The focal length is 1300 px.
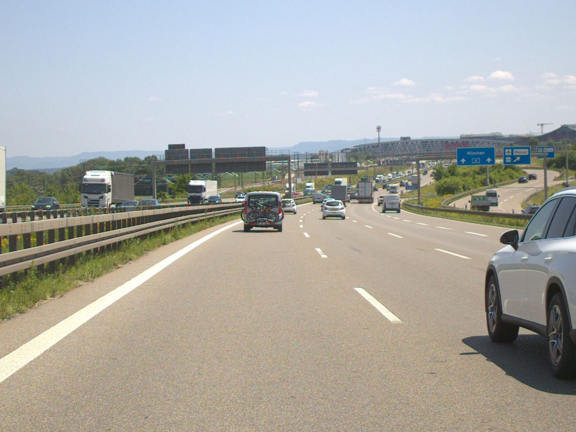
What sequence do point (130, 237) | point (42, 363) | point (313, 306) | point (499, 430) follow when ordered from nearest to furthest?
point (499, 430) < point (42, 363) < point (313, 306) < point (130, 237)

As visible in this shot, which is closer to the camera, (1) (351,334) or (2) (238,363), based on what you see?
(2) (238,363)

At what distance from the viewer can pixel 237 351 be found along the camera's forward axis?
13.0 m

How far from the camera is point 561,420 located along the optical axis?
9.11 metres

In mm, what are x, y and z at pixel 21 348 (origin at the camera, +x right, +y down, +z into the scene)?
(-2677, 1327, 13055)

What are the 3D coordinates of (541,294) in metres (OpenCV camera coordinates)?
(2.34, 0.72, 12.08)

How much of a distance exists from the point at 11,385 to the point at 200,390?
1.55 m

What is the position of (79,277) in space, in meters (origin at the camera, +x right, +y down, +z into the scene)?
(-3.90, 1.14, 24.33)

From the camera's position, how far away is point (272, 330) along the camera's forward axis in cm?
1505

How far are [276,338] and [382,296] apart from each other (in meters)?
6.07

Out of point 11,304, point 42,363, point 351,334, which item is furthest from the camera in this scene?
point 11,304

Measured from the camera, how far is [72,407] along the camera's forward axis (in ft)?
31.4

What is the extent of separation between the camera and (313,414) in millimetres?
9289

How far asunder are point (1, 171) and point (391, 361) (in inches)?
1892

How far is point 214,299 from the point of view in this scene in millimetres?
19563

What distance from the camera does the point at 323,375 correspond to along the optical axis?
1133cm

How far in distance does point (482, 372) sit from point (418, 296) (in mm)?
8593

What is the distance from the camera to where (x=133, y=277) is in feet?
81.1

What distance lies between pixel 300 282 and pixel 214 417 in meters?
14.5

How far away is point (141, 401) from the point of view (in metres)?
9.77

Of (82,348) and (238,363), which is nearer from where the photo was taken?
(238,363)

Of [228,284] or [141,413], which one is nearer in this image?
[141,413]

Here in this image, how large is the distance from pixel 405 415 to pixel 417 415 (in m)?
0.12
